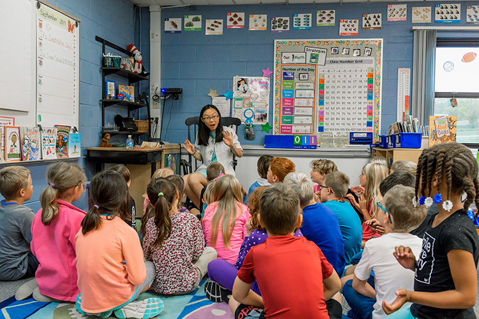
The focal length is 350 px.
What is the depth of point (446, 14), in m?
4.543
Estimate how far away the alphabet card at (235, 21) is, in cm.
481.2
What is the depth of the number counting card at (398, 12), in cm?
459.8
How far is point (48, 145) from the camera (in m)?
3.212
